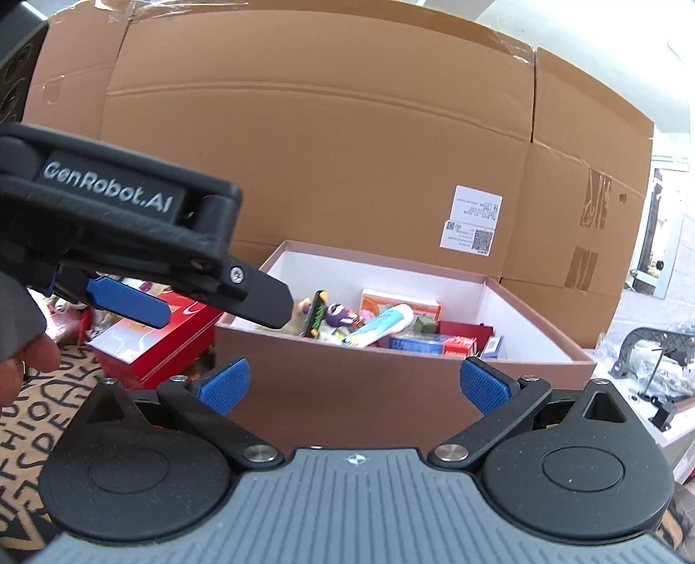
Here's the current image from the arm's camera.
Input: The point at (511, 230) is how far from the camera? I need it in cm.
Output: ~44.8 cm.
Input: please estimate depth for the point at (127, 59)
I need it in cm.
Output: ~32.9 cm.
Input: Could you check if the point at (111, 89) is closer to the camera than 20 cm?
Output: No.
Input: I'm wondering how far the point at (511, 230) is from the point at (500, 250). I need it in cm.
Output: ~3.6 cm.
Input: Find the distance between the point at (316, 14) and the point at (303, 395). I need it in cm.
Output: ~46.8 cm.
